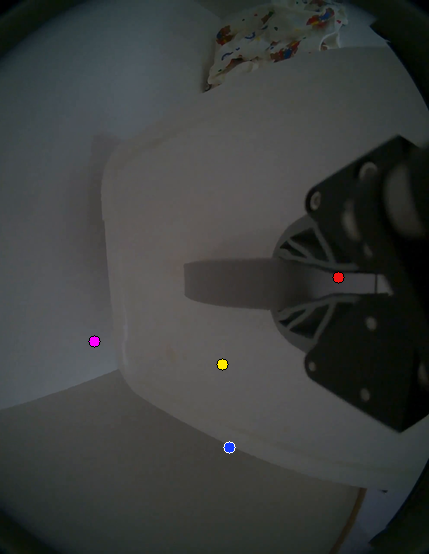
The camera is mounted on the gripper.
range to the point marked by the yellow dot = 16.4 centimetres
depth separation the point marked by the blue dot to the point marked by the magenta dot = 9.3 centimetres
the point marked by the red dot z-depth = 9.9 centimetres
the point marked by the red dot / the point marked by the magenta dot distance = 45.1 centimetres
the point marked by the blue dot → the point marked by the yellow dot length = 26.0 centimetres
